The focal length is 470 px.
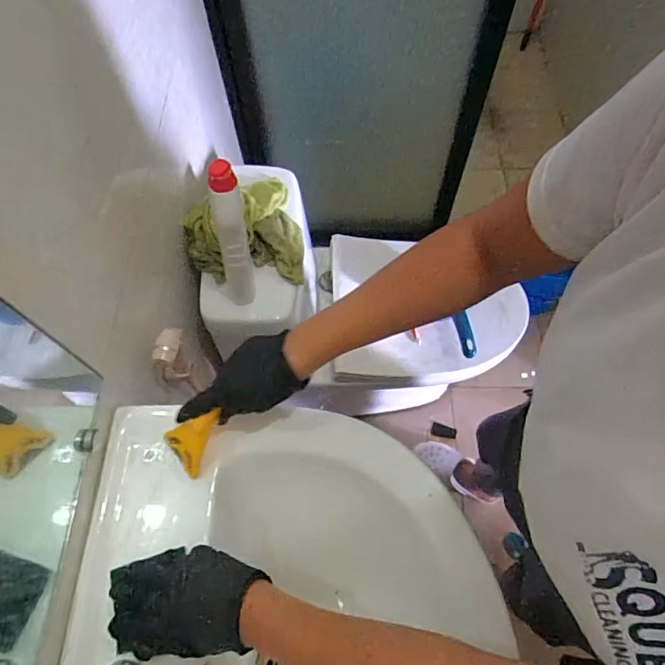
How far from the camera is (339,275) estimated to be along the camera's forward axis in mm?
1063

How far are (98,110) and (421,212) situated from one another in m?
1.102

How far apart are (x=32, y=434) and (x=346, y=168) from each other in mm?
1045

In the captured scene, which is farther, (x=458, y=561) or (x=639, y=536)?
(x=458, y=561)

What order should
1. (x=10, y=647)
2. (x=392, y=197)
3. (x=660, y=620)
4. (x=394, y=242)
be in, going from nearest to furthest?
(x=660, y=620)
(x=10, y=647)
(x=394, y=242)
(x=392, y=197)

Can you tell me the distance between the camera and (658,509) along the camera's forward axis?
0.226m

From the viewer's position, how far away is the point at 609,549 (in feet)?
0.820

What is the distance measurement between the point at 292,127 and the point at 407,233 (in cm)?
58.6

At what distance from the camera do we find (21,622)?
47.3cm

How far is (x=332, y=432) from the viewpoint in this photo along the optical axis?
1.766 ft

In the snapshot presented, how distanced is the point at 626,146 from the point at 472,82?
106.1cm

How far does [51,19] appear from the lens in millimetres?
514

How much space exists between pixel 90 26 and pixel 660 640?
0.740 metres

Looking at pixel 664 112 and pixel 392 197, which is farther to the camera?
pixel 392 197

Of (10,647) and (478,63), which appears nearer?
(10,647)

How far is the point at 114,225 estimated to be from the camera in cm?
70.9

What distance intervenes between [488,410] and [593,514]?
3.734ft

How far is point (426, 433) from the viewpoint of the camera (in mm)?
1326

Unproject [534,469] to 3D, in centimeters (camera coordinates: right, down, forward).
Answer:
(14.9, 10.1, 35.0)

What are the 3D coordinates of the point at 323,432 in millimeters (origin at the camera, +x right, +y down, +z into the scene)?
(-11, 113, 539)

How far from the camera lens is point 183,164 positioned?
0.799 meters

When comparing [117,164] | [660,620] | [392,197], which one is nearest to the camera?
[660,620]

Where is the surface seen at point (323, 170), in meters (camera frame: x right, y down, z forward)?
(-0.026, -0.449, 1.319)
